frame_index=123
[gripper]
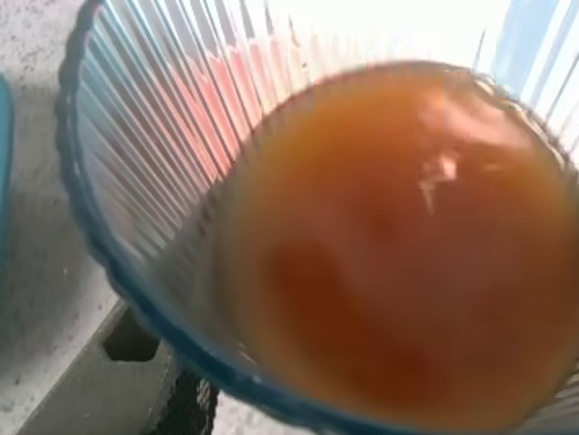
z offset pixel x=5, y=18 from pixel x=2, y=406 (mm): 126
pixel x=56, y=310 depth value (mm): 307
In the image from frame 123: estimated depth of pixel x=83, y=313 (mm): 308
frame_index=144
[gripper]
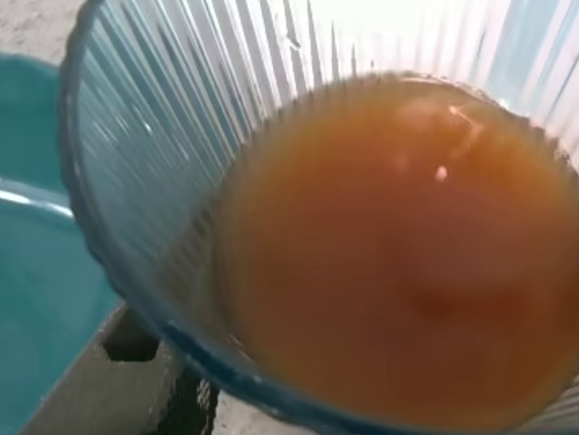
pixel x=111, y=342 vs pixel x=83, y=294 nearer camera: pixel x=111, y=342
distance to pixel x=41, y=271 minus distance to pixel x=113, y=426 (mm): 215
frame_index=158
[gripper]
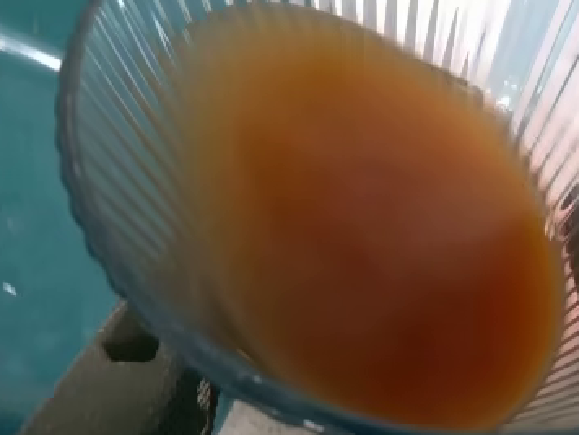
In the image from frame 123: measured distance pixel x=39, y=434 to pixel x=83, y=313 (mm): 248
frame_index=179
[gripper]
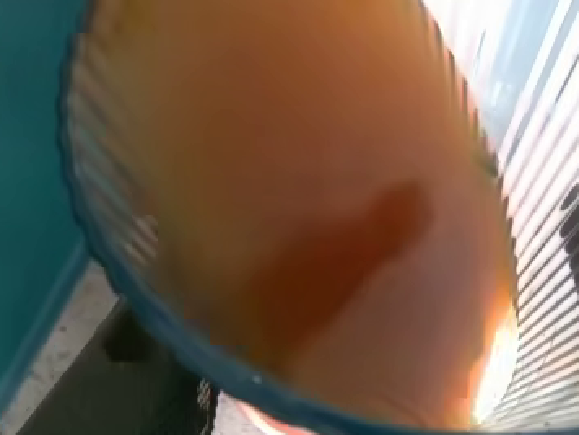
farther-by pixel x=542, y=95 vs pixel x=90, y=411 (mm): 46
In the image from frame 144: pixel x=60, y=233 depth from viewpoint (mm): 298
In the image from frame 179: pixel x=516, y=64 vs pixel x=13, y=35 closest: pixel x=516, y=64
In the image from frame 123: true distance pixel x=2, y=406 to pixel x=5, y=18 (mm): 274
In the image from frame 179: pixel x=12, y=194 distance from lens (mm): 150
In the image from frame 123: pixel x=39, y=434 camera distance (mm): 74
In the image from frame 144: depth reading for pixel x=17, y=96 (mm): 261
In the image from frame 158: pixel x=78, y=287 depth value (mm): 243
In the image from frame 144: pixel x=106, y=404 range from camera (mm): 78
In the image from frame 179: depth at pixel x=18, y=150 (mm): 156
